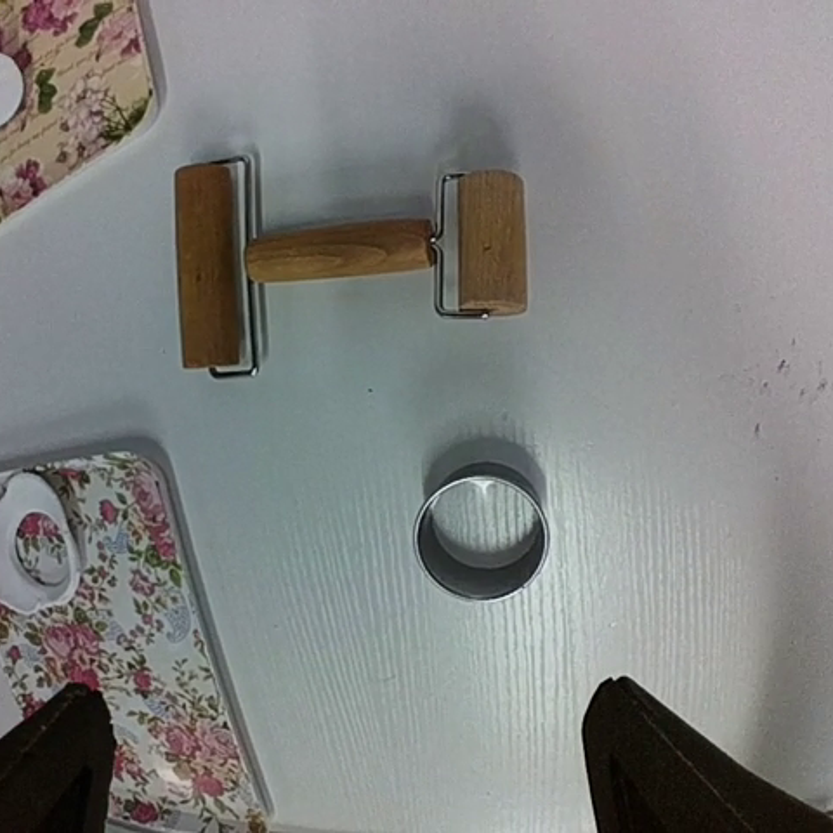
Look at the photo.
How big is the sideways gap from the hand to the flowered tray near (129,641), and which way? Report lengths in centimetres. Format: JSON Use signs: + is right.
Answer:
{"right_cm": -15.2}
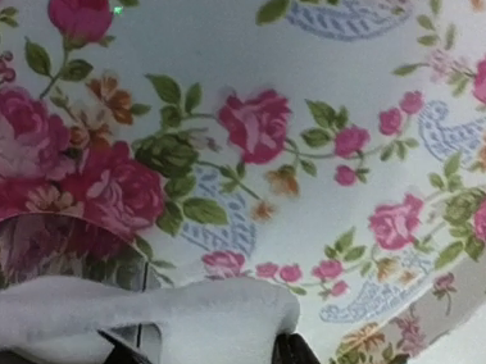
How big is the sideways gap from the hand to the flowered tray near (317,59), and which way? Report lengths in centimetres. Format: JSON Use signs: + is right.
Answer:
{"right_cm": 2.2}
